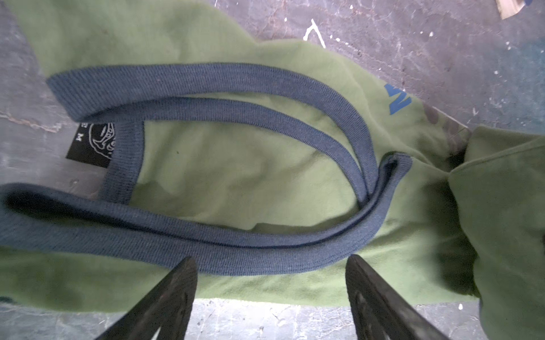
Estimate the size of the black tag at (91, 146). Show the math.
Real size ≈ 2.2 cm
Edges: (87, 163), (97, 124)
Apparent size = √((97 − 87)² + (163 − 124)²) = 40 px
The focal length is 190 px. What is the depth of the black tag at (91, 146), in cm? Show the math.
Depth = focal length × real size / apparent size = 190 × 2.2 / 40 = 10.5 cm
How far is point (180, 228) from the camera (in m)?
0.12
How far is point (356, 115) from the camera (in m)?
0.15
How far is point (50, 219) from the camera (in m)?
0.10
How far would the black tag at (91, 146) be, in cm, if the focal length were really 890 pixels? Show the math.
Depth = focal length × real size / apparent size = 890 × 2.2 / 40 = 49.0 cm
